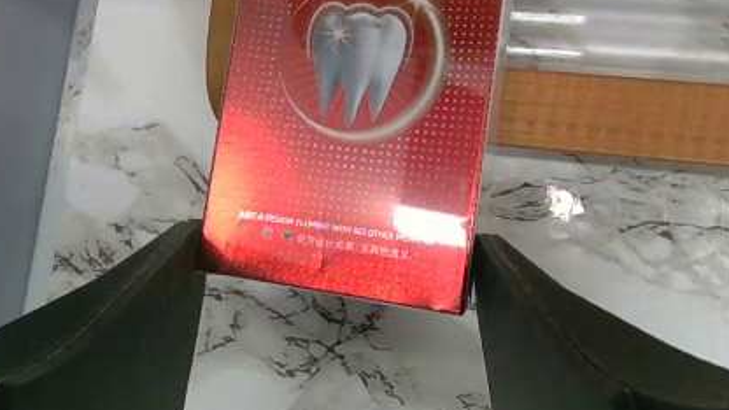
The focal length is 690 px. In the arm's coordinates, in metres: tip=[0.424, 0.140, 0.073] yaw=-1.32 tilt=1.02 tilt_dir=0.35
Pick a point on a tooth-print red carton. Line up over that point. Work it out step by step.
Tooth-print red carton: pixel (367, 41)
Spot straight below the gripper: (345, 250)
Offset right in the image ≈ 0.007 m
Offset up in the image ≈ 0.043 m
Image right, in the arm's axes = (cos(yaw), sin(yaw)) = (cos(-1.32), sin(-1.32)) = (0.248, -0.969)
Image up, in the arm's axes = (-sin(yaw), cos(yaw)) = (0.969, 0.248)
Move = offset right × image right + offset up × image up = 0.007 × (0.248, -0.969) + 0.043 × (0.969, 0.248) = (0.043, 0.004) m
Goal = tip + move = (0.424, 0.140) + (0.043, 0.004) = (0.467, 0.144) m
Distance to move = √(0.043² + 0.004²) = 0.043 m
Lined up before moving (within 0.02 m)? 0.043 ≥ 0.02, so no
